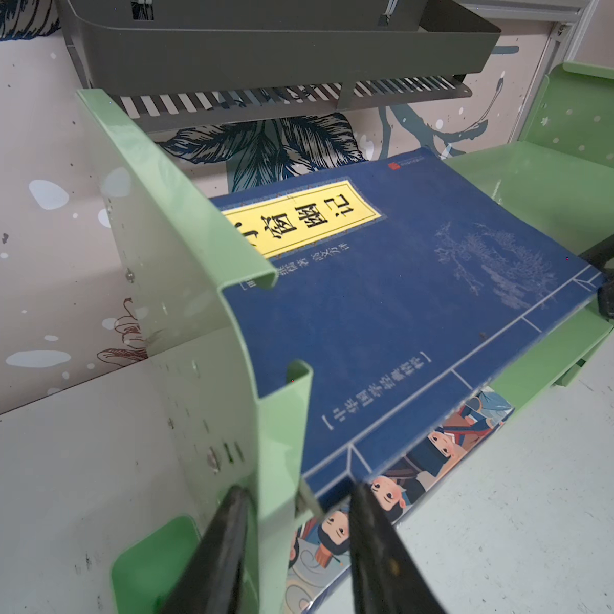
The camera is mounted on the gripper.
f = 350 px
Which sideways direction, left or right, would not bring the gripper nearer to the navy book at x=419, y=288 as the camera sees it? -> Left
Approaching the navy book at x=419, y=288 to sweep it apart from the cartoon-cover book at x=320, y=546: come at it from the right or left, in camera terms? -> Left
